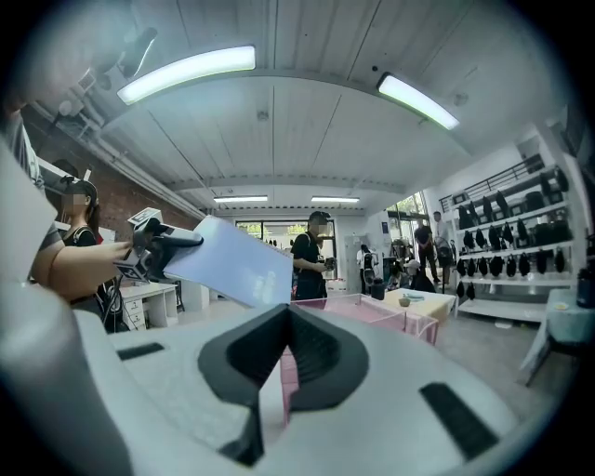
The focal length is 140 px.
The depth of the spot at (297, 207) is 457 cm.
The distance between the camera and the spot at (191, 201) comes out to 350 cm.
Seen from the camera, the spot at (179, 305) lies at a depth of 270 cm.
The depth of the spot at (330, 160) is 226 cm.
